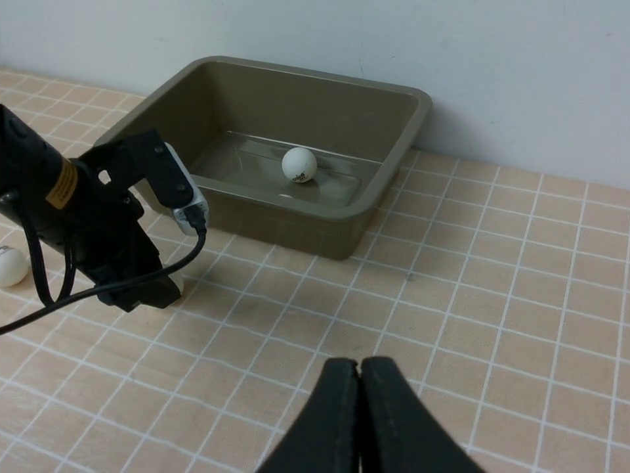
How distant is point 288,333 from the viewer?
1.759ft

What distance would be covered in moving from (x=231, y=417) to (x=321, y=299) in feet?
0.46

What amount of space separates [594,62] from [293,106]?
330mm

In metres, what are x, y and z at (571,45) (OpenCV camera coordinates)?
(0.246, -0.183, 0.567)

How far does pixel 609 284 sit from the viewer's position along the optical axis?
0.54m

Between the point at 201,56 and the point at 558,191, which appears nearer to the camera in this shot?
the point at 558,191

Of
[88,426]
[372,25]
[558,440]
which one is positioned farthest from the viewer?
[372,25]

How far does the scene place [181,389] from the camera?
504 millimetres

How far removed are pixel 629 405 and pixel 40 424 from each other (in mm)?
469

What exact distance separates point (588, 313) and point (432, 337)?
143mm

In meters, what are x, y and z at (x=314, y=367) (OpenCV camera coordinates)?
(0.000, 0.112, 0.506)

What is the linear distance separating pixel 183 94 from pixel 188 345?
31.9 cm

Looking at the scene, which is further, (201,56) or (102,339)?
(201,56)

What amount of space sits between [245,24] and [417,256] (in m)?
0.35

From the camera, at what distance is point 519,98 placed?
628 millimetres

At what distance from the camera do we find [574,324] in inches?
20.24

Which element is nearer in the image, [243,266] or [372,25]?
[243,266]

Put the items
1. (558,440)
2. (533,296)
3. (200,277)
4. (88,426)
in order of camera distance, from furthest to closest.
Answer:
(200,277), (533,296), (88,426), (558,440)

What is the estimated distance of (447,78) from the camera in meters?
0.65

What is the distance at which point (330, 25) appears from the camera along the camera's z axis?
2.189 feet

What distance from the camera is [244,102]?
745 millimetres

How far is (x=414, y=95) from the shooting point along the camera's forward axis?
64.0 cm

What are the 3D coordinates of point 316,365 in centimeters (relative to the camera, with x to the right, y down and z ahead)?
(0.1, 11.1, 50.8)
